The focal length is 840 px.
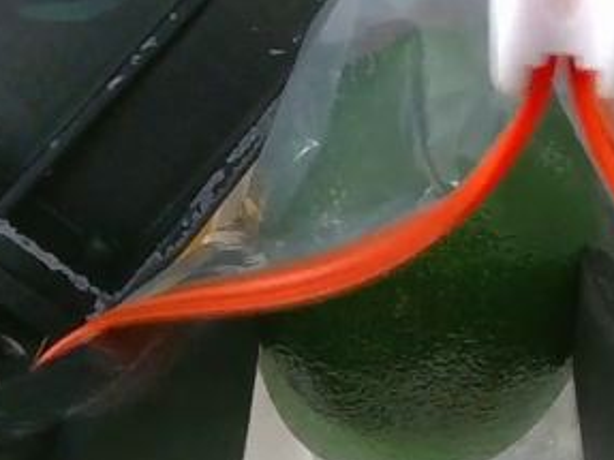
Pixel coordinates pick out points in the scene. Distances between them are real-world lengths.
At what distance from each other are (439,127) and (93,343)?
0.06m

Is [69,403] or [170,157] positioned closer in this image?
[69,403]

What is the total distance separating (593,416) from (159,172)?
0.08m

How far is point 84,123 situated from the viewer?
0.443 feet

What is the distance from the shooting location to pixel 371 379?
13.4 cm

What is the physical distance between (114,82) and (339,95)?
35 millimetres

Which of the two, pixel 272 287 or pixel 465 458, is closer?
pixel 272 287

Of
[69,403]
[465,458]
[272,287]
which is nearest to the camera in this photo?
[69,403]

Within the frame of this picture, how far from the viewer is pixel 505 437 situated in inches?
5.51

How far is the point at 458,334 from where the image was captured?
0.13 metres

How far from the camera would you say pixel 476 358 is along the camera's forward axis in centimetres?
13.0

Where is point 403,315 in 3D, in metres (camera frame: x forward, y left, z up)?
(0.129, -0.015, -0.013)

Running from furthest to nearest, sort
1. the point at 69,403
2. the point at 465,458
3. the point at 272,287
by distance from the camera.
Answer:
1. the point at 465,458
2. the point at 272,287
3. the point at 69,403

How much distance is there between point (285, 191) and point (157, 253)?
22 millimetres

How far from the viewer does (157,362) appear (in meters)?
0.10

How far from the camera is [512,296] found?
128 millimetres

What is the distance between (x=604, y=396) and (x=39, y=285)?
0.08 meters

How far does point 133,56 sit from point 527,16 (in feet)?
0.22

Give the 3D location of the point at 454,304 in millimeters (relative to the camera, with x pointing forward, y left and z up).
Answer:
(128, -23, -11)

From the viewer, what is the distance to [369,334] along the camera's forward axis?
0.13 metres

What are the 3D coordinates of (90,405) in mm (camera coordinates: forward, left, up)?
(86, 20, -16)

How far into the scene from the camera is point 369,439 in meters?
0.14
